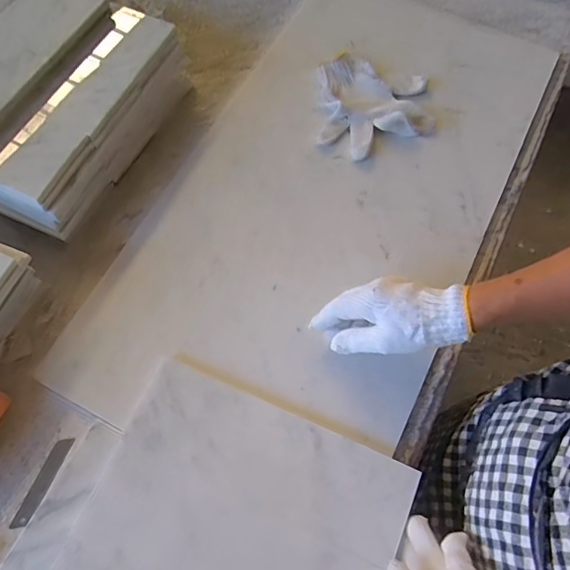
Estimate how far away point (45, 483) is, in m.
0.489
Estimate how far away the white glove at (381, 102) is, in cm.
66.0
